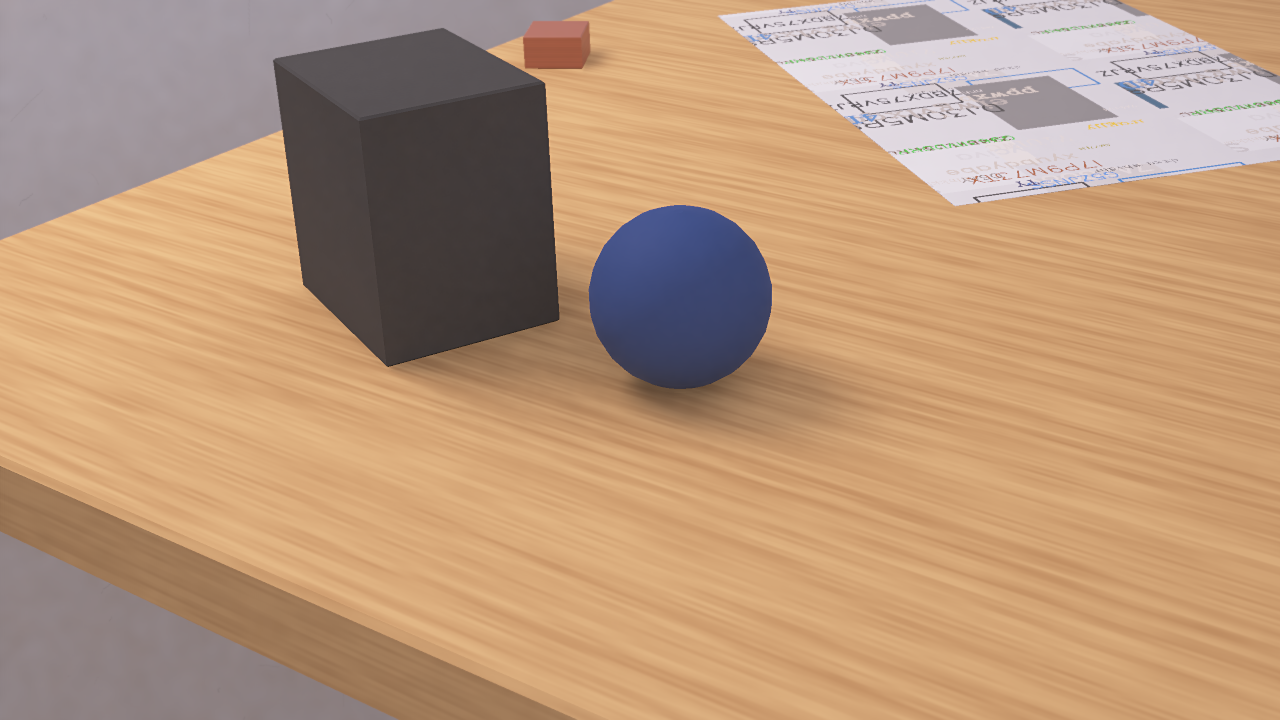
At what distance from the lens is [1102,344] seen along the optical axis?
0.549 meters

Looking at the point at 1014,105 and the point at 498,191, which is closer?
the point at 498,191

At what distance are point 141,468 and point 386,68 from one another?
0.155m

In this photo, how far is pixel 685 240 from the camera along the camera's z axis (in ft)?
1.644

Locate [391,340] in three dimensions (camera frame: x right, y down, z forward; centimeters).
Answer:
(-8.0, -0.6, 54.8)

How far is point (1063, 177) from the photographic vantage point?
68.3 centimetres

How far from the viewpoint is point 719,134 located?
0.745 m

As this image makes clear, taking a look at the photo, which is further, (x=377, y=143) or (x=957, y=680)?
(x=377, y=143)

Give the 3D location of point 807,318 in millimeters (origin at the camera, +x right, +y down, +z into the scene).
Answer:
(57, -14, 574)

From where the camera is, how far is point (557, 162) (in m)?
0.720

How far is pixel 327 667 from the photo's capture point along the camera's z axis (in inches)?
17.48

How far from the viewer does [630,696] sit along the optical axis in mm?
395

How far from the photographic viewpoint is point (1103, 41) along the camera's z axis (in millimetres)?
850

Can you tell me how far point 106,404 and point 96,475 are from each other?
0.149 ft

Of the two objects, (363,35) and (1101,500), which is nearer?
(1101,500)

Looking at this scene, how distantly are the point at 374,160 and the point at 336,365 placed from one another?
0.241 feet

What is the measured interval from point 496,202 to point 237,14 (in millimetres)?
574

